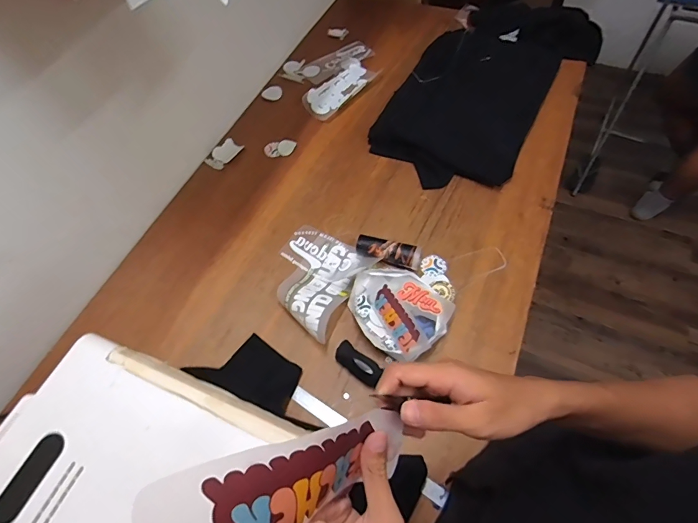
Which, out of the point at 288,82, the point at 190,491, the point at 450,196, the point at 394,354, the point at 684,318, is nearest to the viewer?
the point at 190,491

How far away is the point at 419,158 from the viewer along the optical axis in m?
1.025

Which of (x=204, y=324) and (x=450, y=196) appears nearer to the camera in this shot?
(x=204, y=324)

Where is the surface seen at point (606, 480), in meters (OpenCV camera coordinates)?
(0.242, 0.206, 0.379)

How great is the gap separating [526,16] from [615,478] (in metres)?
1.378

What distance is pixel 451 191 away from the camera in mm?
998

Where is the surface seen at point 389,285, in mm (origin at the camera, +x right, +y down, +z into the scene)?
(83, 51, 834)

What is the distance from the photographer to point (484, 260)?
2.965ft

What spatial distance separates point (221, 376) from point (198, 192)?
0.498m

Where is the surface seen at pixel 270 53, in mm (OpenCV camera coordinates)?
(-249, -662, 1276)

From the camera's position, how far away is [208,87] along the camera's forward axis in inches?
42.52

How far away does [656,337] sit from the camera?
62.72 inches

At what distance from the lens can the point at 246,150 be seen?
1123 mm

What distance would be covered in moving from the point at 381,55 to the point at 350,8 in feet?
1.067

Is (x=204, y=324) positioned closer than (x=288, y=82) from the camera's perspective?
Yes

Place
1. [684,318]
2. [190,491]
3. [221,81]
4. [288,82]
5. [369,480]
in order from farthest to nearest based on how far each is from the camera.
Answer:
1. [684,318]
2. [288,82]
3. [221,81]
4. [369,480]
5. [190,491]

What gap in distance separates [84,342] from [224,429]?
297 millimetres

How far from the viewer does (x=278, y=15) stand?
1.271 metres

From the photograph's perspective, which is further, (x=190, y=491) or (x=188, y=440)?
(x=188, y=440)

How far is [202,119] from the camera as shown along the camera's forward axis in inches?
42.91

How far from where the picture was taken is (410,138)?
1033 millimetres

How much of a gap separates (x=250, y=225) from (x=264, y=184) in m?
0.140

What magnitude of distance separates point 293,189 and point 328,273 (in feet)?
0.895
